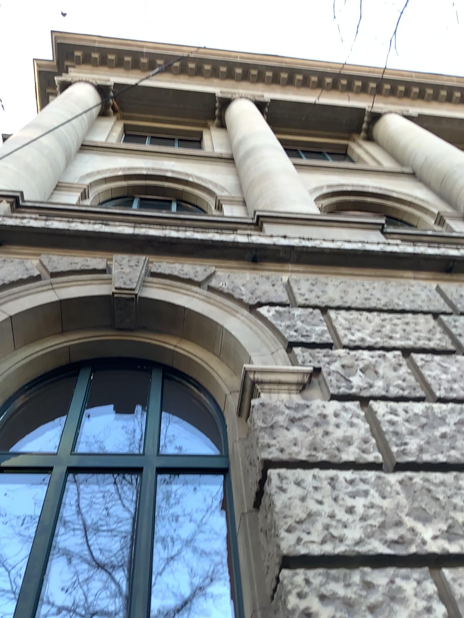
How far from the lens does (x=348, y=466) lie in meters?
2.61

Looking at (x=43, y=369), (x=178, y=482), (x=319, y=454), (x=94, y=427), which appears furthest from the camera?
(x=94, y=427)

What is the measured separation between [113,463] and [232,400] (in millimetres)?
874

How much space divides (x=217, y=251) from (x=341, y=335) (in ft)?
4.67

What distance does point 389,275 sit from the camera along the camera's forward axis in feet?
14.9

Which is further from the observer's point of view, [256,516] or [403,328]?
[403,328]

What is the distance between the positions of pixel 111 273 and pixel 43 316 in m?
0.64

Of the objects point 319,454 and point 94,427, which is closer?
point 319,454

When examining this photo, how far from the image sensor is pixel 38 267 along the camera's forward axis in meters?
3.94

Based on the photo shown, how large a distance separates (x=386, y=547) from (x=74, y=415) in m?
2.68

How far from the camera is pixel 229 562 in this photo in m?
2.80

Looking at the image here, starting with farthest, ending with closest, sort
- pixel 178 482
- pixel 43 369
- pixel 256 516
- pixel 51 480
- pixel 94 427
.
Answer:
1. pixel 94 427
2. pixel 43 369
3. pixel 178 482
4. pixel 51 480
5. pixel 256 516

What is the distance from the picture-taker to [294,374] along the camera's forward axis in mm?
3217

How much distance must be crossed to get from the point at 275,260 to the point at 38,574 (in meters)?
2.98

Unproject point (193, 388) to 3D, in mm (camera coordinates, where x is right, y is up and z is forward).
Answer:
(-293, -667, 4012)

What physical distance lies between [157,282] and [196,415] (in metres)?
1.19

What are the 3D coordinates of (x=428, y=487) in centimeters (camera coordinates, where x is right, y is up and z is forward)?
(98, -92, 255)

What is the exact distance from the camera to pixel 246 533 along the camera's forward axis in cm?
255

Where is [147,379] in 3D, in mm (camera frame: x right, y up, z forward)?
(-651, -591, 4008)

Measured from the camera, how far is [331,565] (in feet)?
7.07

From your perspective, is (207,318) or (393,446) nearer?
(393,446)

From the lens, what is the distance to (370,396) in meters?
3.12

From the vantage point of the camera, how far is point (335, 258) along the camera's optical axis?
15.3 feet
